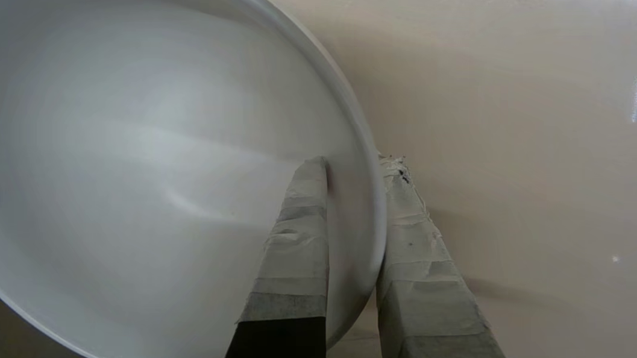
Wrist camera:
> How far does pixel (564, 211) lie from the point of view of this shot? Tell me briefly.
Pixel (564, 211) lies at roughly 0.176 m from the camera.
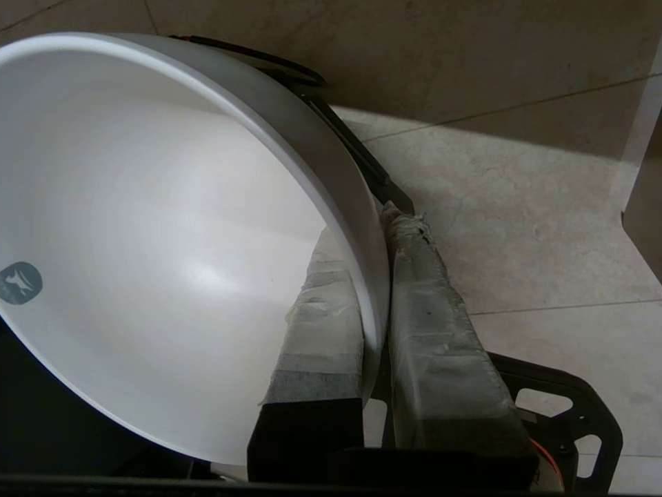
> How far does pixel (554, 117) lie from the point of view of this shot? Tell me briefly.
Pixel (554, 117) lies at roughly 0.608 m from the camera.
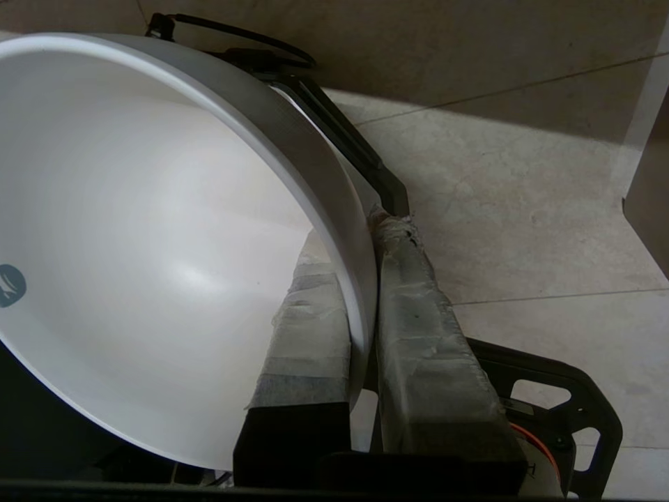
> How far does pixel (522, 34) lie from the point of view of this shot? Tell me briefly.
Pixel (522, 34) lies at roughly 0.576 m from the camera.
